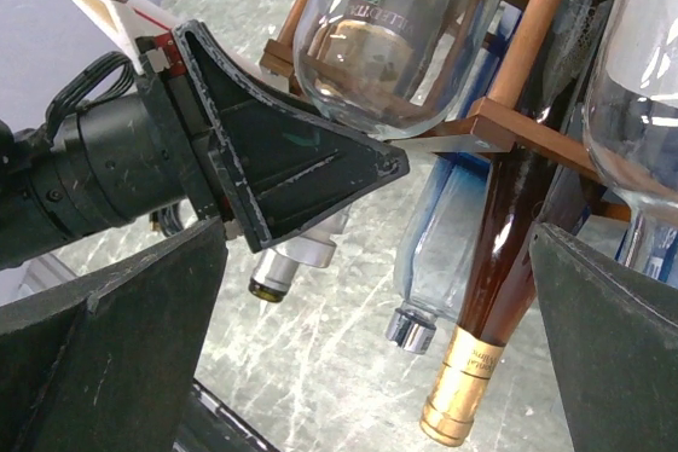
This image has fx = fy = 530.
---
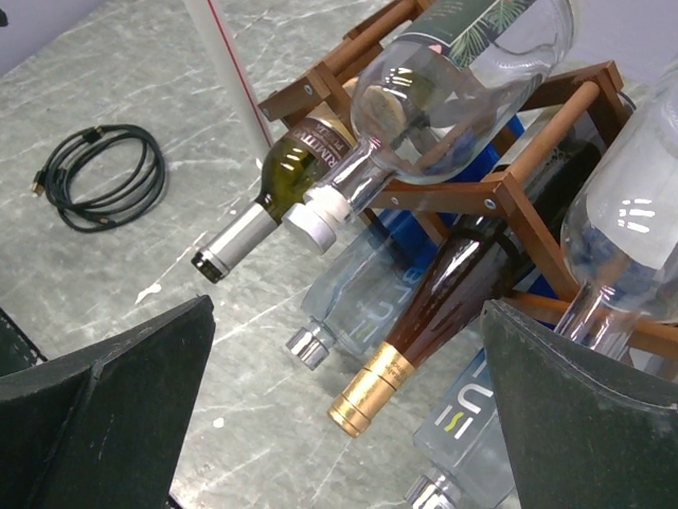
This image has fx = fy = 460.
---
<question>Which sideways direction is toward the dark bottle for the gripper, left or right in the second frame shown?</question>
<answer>right</answer>
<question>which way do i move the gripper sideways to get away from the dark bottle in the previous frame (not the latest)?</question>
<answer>left</answer>
